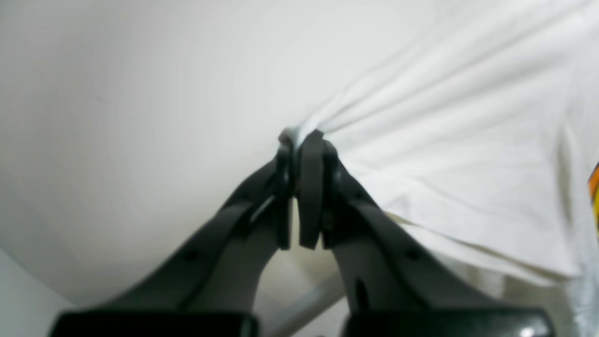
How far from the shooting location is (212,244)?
65 mm

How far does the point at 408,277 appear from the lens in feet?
0.184

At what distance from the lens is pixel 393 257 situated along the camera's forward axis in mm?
62
